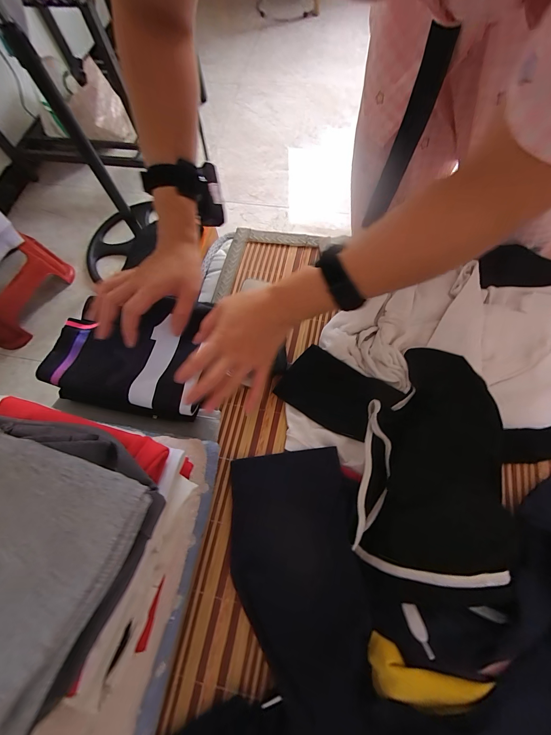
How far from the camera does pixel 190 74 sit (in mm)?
304

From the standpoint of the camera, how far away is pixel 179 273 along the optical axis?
1.115 ft

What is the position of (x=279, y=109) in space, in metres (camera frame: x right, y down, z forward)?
(0.020, -1.244, 1.417)

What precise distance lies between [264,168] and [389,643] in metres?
1.503

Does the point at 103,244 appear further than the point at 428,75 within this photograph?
Yes

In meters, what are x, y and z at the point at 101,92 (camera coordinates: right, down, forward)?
(-0.695, -1.102, 1.176)

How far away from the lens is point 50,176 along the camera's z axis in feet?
4.002

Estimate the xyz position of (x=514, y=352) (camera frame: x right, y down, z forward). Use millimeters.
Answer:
(340, -21, 418)

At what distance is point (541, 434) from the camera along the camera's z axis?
38.8cm

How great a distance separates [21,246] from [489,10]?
1255mm

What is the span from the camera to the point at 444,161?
1.393ft

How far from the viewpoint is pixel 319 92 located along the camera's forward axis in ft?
4.663

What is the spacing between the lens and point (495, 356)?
1.359 ft

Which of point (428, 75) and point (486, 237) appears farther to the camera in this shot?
point (428, 75)

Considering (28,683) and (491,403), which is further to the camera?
(491,403)

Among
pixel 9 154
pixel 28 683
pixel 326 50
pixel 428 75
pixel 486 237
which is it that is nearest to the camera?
pixel 28 683

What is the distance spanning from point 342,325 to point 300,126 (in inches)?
55.90

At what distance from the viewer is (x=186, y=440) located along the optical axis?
311 millimetres

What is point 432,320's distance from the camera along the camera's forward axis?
433mm

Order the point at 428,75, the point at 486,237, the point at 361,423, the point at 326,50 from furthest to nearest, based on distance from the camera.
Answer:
the point at 326,50 > the point at 361,423 > the point at 428,75 > the point at 486,237

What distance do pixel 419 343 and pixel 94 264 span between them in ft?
3.894

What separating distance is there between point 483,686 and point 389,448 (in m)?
0.208

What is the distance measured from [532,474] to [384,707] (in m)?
0.305
